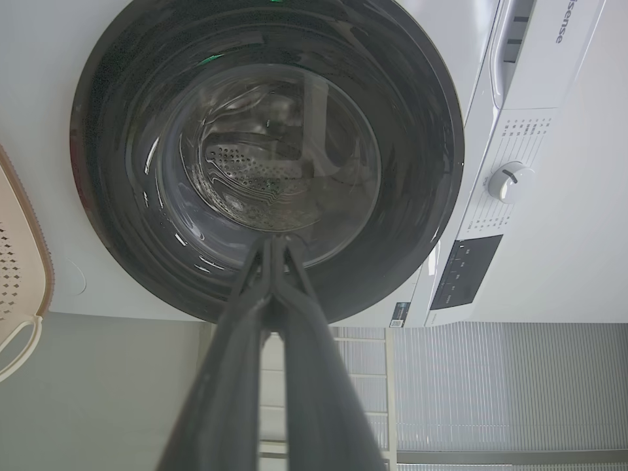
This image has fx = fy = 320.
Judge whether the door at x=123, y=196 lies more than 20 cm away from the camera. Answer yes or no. Yes
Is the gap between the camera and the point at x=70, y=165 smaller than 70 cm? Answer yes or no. Yes
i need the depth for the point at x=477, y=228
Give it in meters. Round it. 0.53 m
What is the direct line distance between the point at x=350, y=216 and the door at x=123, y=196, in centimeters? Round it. 32 cm
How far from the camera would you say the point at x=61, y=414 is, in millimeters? 672 mm
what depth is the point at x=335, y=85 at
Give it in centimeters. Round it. 38 cm
